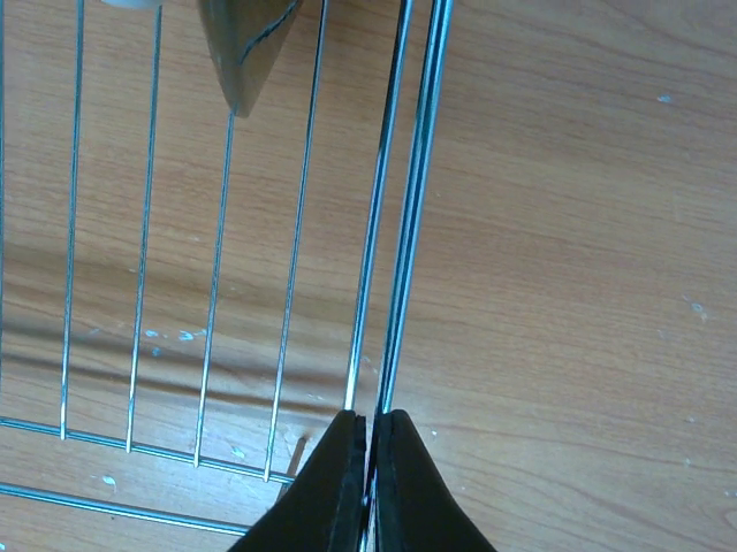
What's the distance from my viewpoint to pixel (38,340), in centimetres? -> 21.0 cm
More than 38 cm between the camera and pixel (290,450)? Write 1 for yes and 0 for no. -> 0
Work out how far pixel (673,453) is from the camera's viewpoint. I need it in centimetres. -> 18.9 cm
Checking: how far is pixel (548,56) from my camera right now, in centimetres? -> 17.3 cm
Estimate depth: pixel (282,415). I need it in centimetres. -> 20.3 cm
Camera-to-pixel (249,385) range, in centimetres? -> 20.3 cm
